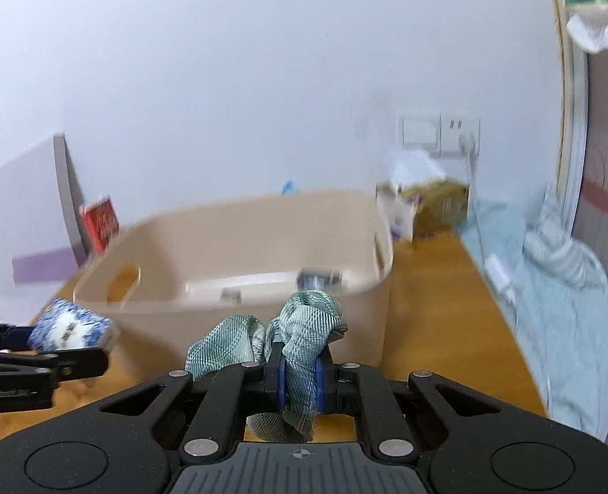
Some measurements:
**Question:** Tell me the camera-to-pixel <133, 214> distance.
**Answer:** approx. 74.8 centimetres

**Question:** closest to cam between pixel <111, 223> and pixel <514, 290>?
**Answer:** pixel <514, 290>

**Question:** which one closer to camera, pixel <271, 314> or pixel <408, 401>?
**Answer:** pixel <408, 401>

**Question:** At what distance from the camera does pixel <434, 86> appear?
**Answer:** approx. 54.6 centimetres

